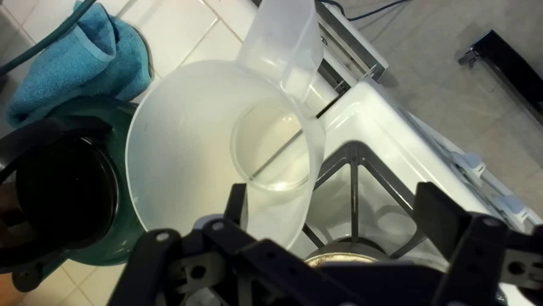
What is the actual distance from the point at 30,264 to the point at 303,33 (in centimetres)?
39.2

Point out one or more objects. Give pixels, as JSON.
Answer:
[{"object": "pitcher", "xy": [212, 146]}]

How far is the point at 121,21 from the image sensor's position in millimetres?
421

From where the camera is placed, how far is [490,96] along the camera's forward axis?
1136mm

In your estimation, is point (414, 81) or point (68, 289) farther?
point (414, 81)

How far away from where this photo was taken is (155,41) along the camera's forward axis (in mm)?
413

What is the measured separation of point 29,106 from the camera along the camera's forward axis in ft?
1.144

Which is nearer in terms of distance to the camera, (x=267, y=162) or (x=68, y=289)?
(x=267, y=162)

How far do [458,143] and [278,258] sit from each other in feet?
4.267

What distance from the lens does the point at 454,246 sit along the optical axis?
0.417ft

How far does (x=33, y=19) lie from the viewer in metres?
0.459

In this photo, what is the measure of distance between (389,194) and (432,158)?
0.224 feet

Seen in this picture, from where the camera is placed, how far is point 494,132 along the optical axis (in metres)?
1.148

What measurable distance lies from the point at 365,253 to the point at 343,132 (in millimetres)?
138

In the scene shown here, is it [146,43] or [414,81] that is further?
[414,81]

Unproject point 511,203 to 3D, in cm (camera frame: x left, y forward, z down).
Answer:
(-29.8, 39.1, 6.1)

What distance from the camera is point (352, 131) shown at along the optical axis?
1.195 ft

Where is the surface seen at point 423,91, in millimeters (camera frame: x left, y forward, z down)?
(-573, 1191, -244)
